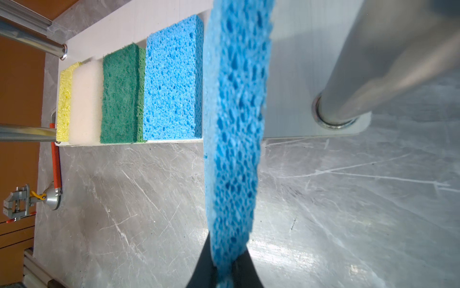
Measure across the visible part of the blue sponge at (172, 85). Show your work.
Real size ≈ 12.7 cm
Opposite edges: (172, 139), (174, 24)
Size in pixels = √((174 − 172)² + (139 − 24)²) = 115 px
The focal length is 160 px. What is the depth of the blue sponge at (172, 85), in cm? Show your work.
Depth = focal length × real size ÷ size in pixels = 160 × 12.7 ÷ 115 = 17.7 cm
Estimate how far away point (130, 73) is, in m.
0.21
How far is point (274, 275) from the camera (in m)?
0.20
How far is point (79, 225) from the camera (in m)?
0.40
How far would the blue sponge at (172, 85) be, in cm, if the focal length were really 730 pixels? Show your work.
Depth = focal length × real size ÷ size in pixels = 730 × 12.7 ÷ 115 = 80.6 cm
